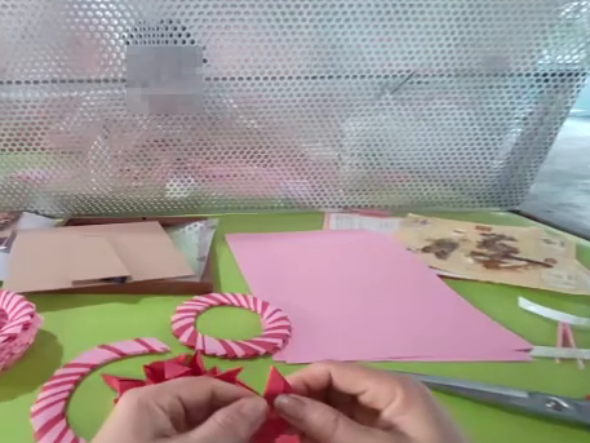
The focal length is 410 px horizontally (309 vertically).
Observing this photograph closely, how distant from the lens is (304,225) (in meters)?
0.651

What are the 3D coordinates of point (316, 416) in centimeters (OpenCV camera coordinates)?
(0.8, 12.2, 20.5)

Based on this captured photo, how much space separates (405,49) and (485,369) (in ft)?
3.438

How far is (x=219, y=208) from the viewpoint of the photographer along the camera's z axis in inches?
27.92

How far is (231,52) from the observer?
102.9 centimetres

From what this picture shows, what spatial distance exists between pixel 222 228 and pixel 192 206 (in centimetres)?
12.9

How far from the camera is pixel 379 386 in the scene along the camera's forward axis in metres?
0.222

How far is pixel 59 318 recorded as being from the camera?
37.1 cm

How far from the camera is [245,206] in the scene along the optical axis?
727 millimetres

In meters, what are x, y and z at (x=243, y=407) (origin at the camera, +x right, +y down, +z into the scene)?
(-0.025, 0.117, 0.196)

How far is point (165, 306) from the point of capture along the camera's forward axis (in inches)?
15.92

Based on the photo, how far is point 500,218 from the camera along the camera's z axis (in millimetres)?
754

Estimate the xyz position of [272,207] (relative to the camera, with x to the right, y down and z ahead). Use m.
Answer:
(-0.044, -0.032, 0.733)

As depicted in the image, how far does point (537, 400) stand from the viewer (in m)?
0.346
